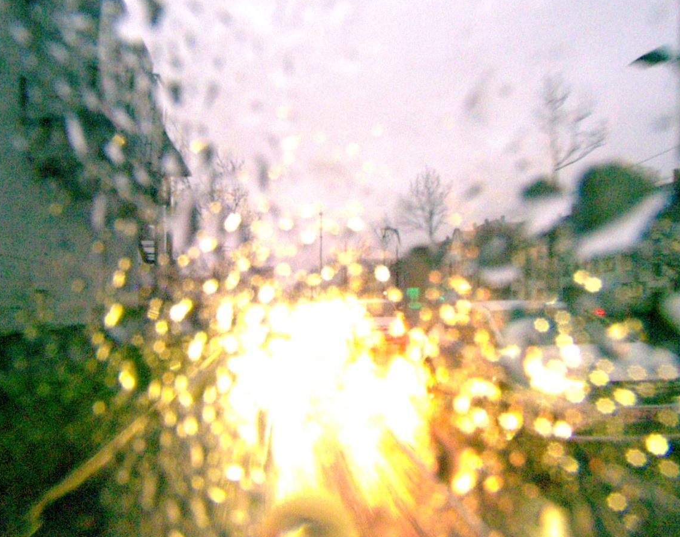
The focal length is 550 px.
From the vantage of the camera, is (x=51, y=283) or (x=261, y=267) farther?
(x=261, y=267)

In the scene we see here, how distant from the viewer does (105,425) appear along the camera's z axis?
246 inches

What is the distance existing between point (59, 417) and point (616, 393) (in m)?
6.39

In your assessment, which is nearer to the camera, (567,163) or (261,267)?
(567,163)

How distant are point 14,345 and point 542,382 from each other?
18.3m

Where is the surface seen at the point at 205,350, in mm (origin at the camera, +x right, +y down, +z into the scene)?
(-4175, 2520, 16111)

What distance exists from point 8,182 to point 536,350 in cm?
2402

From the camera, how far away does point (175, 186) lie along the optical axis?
16.5 meters

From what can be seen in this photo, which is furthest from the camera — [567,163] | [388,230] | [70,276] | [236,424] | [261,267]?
[261,267]

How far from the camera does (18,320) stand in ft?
75.5

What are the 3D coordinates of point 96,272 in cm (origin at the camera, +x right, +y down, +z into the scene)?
(-1616, 27, 3406)

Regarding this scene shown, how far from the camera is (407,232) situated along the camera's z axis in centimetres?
3030

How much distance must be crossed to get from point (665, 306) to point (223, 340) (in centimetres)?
5654

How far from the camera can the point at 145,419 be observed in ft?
23.2

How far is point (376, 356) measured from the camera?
18114 millimetres

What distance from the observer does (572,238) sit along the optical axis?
79805 millimetres

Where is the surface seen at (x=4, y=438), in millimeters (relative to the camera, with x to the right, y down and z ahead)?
(-3593, 1809, 5267)

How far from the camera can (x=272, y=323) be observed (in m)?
21.5

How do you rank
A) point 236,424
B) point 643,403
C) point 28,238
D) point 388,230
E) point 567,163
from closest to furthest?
1. point 643,403
2. point 236,424
3. point 567,163
4. point 28,238
5. point 388,230

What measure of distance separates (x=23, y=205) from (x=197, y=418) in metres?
21.5

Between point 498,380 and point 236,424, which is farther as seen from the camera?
point 236,424

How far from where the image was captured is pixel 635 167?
32.8 m

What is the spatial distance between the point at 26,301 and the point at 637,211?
3178cm
